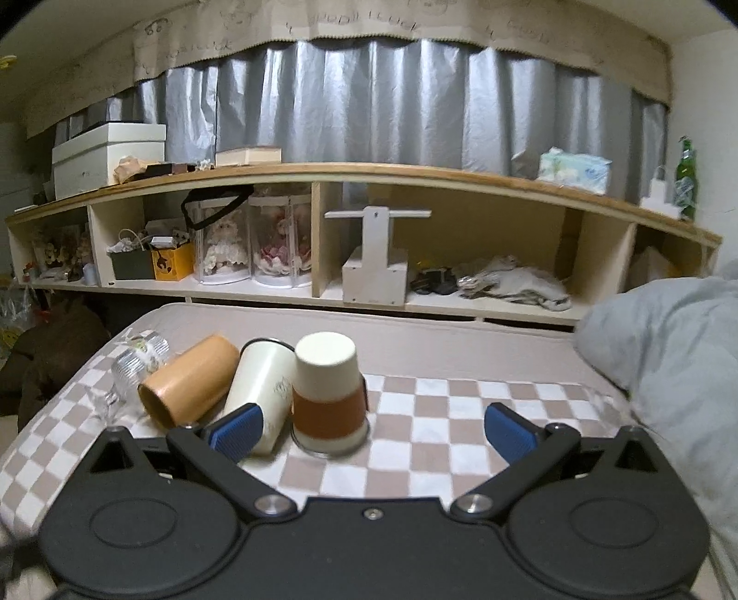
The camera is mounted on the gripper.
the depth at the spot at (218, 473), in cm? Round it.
It's about 6 cm away.

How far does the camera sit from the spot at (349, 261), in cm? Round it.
The depth is 73 cm.

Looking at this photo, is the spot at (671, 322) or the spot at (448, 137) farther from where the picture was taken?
The spot at (448, 137) is farther.

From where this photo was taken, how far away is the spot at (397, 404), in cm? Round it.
The depth is 39 cm.

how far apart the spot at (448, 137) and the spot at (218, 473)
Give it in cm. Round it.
98 cm or so.

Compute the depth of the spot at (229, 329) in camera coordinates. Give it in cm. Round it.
The camera is 63 cm from the spot at (229, 329).

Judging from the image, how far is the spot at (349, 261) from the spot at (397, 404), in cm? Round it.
The distance is about 41 cm.

